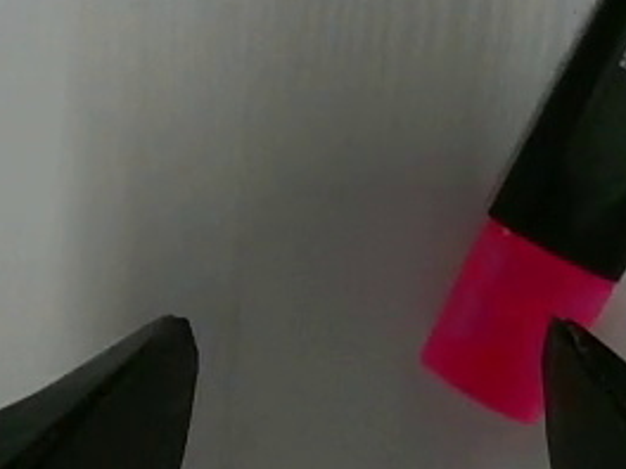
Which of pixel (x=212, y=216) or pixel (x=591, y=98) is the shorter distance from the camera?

Pixel (x=591, y=98) sits closer.

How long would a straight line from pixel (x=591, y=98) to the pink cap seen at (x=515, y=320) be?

They're about 1.7 in apart.

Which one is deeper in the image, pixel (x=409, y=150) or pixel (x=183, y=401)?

That would be pixel (x=409, y=150).

